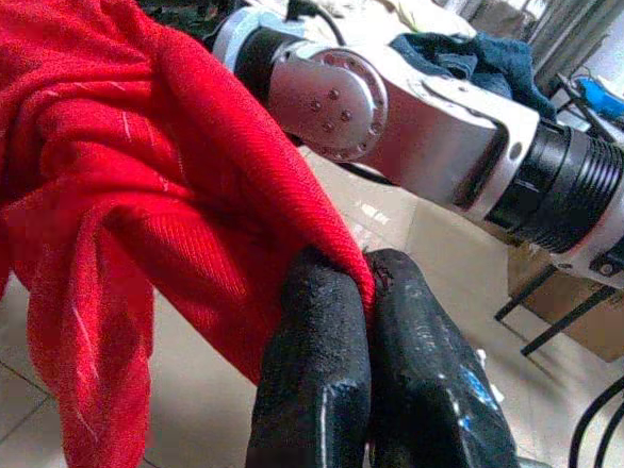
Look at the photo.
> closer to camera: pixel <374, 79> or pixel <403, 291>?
I'd say pixel <403, 291>.
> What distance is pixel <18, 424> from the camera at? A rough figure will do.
0.76 metres, roughly.
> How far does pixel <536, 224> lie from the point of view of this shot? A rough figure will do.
That's 0.20 metres.
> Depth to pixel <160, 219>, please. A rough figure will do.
The camera is 0.11 metres from pixel <160, 219>.
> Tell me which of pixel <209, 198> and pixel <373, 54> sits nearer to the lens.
Pixel <209, 198> is closer to the camera.
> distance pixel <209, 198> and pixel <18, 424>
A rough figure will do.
Close to 0.87 metres.
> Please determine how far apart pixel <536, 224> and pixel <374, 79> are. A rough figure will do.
0.10 metres or so.
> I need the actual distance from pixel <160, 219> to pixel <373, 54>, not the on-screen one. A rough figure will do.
About 0.14 metres.
